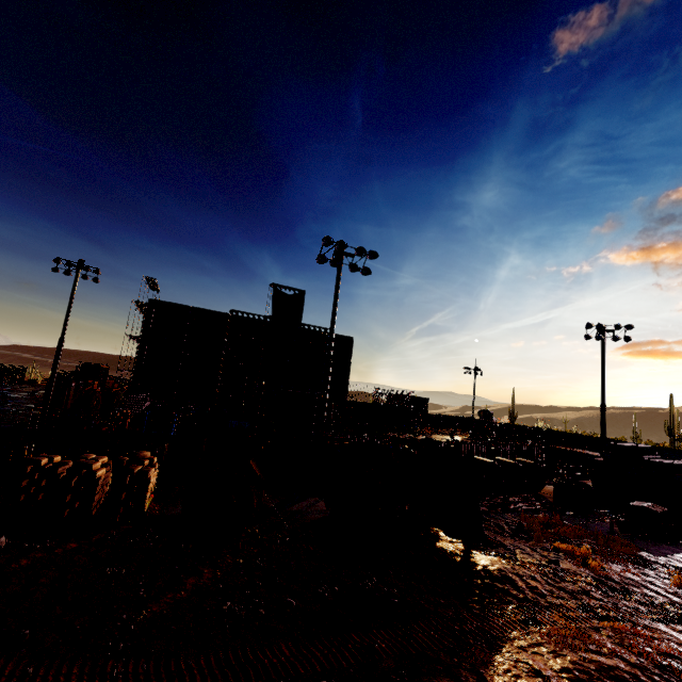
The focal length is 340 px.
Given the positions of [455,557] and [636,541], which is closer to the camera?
[455,557]

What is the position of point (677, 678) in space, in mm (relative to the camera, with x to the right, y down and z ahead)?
(6058, 6077, 6145)

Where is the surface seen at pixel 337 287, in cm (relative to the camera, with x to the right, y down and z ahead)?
(-18, -256, 1623)

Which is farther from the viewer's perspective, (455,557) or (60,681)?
(455,557)

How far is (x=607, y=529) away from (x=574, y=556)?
5245mm

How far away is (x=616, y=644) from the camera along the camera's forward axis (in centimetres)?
691

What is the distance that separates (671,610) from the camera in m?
8.54

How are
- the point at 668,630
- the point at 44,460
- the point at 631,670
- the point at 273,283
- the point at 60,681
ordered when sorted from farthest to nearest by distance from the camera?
the point at 273,283
the point at 44,460
the point at 668,630
the point at 631,670
the point at 60,681

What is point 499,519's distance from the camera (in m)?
14.0

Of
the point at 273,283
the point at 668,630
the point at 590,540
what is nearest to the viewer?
the point at 668,630

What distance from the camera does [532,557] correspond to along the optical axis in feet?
35.0

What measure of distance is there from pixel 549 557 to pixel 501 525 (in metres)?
2.26

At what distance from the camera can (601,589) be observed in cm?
904

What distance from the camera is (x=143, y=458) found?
470 inches

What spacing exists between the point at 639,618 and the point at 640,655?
196 centimetres

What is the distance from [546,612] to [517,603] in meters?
0.59

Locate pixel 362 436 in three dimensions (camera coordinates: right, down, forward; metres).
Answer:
(2.39, 10.42, 37.25)

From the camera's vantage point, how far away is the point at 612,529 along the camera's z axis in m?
13.9

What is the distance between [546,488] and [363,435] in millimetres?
19187

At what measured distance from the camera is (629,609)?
8391 mm

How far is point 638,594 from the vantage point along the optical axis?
30.2ft

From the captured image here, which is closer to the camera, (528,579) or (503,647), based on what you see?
(503,647)

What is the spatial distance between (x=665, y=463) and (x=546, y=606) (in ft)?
44.2
